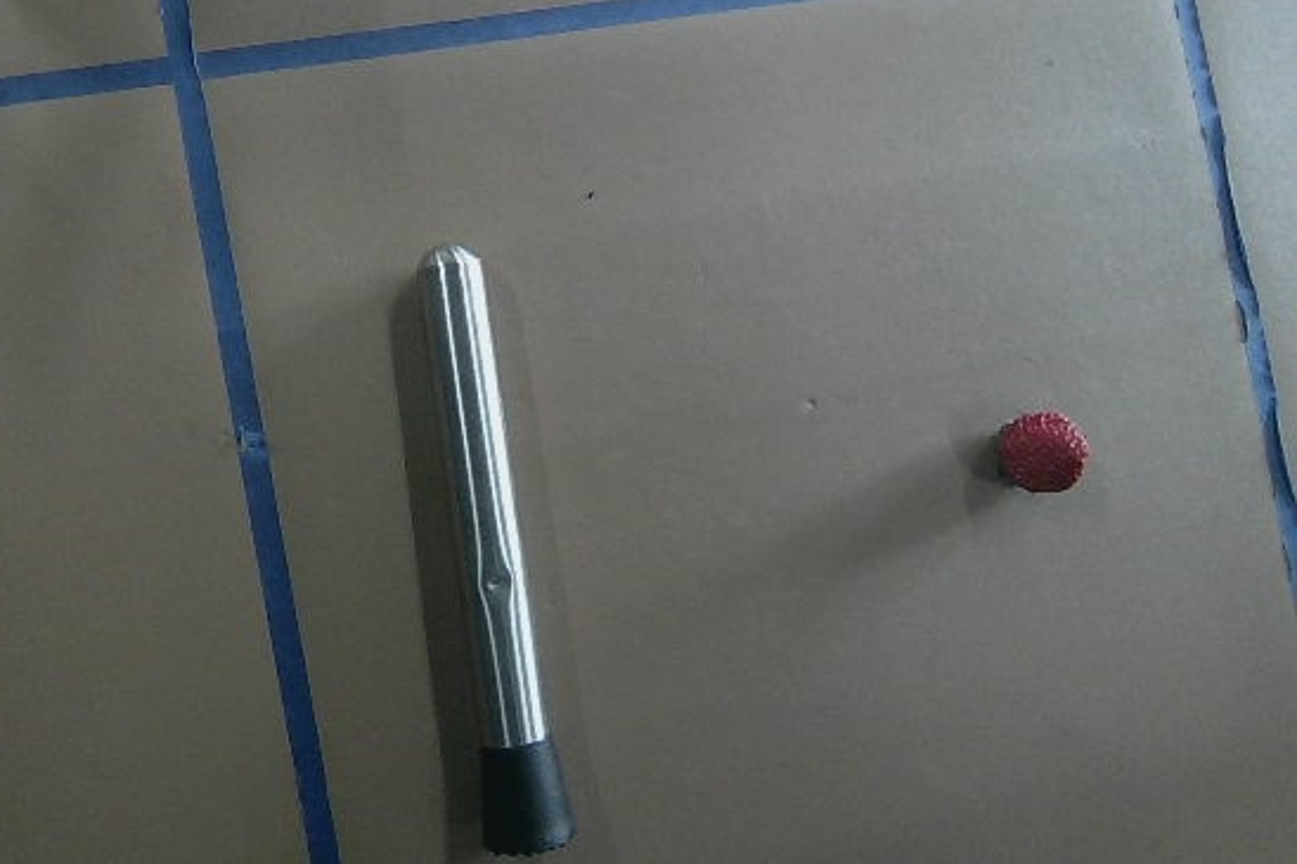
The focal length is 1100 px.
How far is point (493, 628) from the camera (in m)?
0.379
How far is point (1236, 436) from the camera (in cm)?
44.6
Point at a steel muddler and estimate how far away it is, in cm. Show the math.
Position in the image: (488, 557)
Opposite edges: (434, 252), (532, 852)
Size in pixels = sqrt((532 - 434)^2 + (852 - 252)^2) = 608 px
Physical size ≈ 20.6 cm
Distance = focal length * physical size / size in pixels = 1100 * 20.6 / 608 = 37.3 cm
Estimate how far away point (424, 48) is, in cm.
40.4
